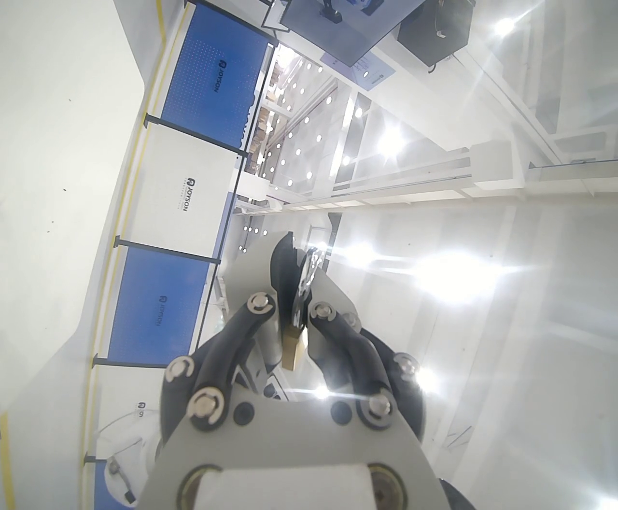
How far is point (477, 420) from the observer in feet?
9.947

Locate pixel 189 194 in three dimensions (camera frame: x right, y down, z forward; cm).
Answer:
(-139.9, -76.0, 289.6)

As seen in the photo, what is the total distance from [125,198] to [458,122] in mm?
4901

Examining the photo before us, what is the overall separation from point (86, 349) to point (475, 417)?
505.8 centimetres

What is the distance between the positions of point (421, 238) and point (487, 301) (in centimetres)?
157.5

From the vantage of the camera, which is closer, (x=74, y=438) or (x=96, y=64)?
(x=96, y=64)

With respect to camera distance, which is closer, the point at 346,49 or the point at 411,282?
the point at 346,49

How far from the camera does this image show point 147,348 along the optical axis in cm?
290.3

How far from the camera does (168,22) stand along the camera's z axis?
2.283 meters

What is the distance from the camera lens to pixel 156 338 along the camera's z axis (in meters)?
2.936

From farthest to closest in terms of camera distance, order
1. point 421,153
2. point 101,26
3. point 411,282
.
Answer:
point 421,153 > point 411,282 > point 101,26

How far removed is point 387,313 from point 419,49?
422.1cm

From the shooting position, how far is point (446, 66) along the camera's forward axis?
3030 millimetres

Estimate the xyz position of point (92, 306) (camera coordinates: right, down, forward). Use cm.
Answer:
(-224.2, 56.4, 238.9)

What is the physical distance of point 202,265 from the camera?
3043 mm

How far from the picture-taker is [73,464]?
91.66 inches

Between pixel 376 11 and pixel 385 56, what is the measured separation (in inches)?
50.86

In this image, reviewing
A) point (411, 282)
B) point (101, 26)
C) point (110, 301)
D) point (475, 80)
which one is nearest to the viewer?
point (101, 26)

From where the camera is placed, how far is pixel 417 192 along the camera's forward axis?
15.121ft

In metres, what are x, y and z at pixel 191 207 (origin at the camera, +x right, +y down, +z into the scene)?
(-1.378, -0.599, 2.922)

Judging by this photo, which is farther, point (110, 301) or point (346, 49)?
point (110, 301)

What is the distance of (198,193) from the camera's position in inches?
115.21

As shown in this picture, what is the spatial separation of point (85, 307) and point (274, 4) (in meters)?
3.474
